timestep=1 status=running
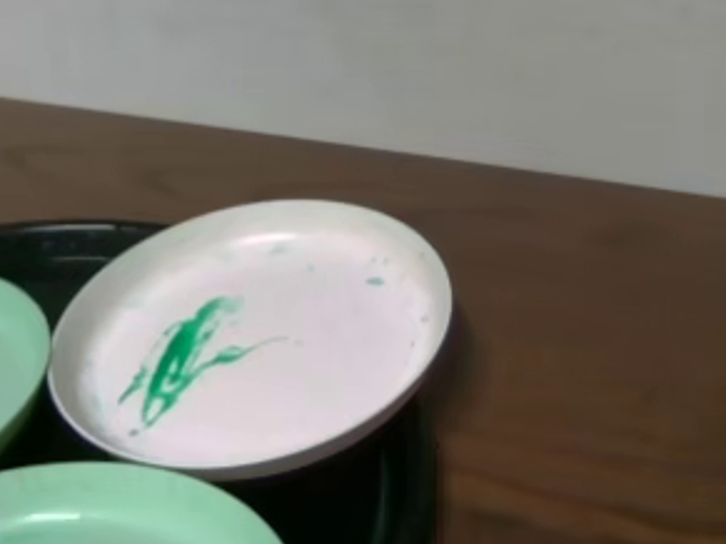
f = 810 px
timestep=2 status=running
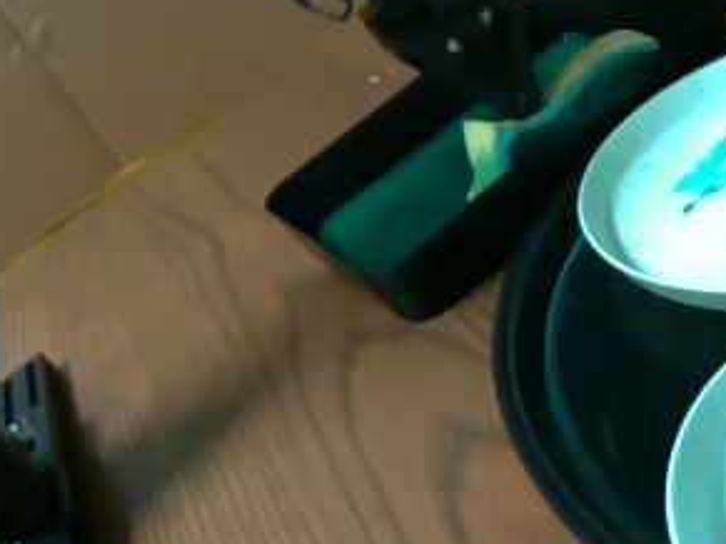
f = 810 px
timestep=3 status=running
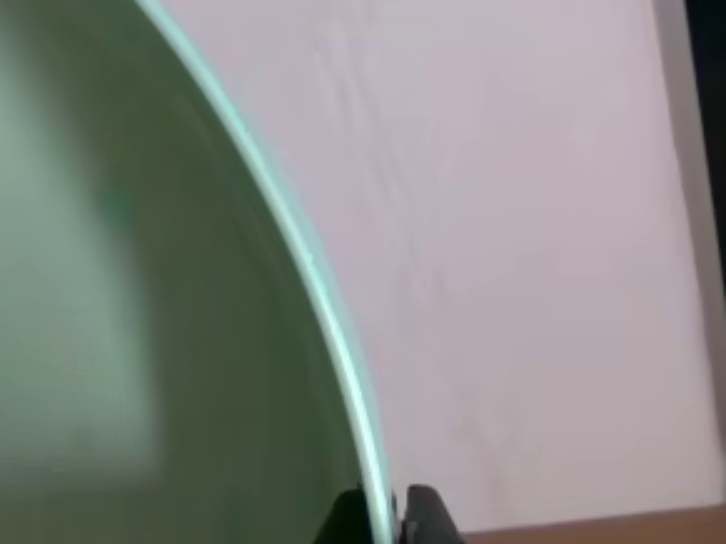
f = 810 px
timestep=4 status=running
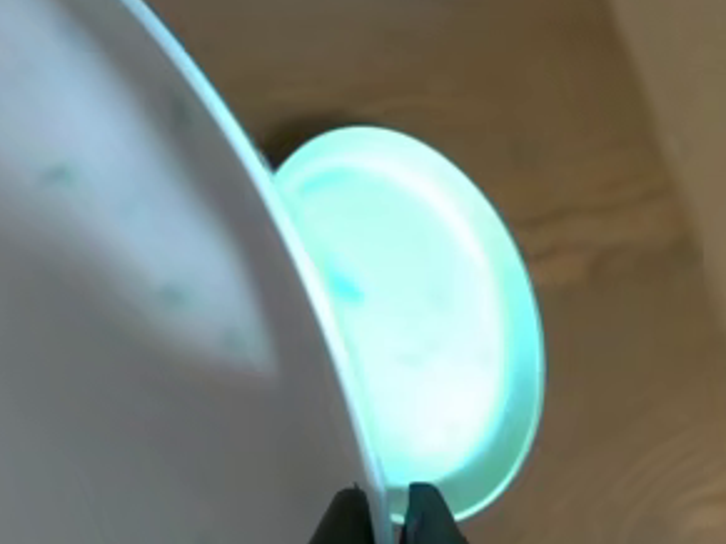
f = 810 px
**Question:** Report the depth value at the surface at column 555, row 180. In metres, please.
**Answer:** About 0.540 meters.

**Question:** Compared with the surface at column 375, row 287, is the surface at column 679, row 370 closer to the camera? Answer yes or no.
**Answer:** No.

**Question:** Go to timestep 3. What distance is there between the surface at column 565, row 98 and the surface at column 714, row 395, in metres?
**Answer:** 0.368 meters or so.

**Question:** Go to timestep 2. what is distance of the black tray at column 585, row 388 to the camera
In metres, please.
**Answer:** It's roughly 0.313 meters from the lens.

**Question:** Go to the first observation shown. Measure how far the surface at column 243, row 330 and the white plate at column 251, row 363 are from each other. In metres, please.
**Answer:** That's roughly 0.023 meters.

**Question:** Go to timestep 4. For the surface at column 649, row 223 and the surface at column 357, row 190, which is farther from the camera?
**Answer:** The surface at column 649, row 223, it's more distant.

